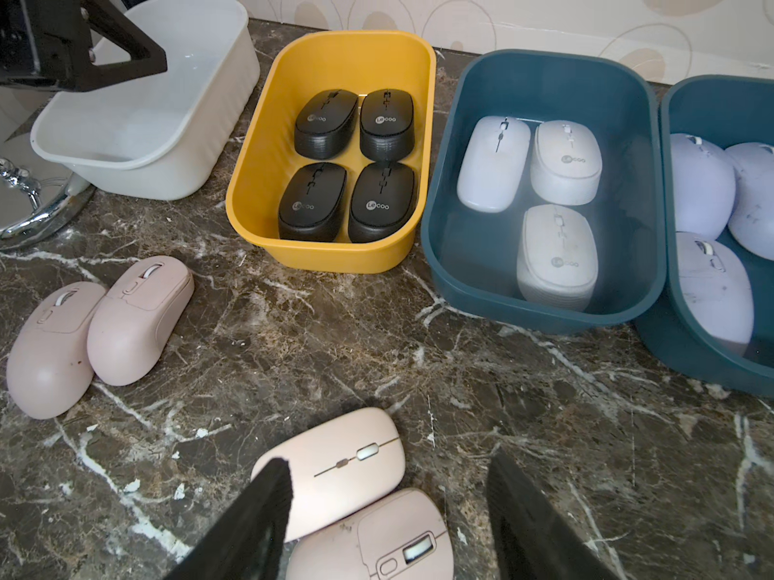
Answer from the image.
(1) With x right, y down, z forward as the camera axes, give the position of the pale pink oval mouse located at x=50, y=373 relative to the gripper's fingertips in centimetres.
Solution: (-26.8, 1.2, 16.1)
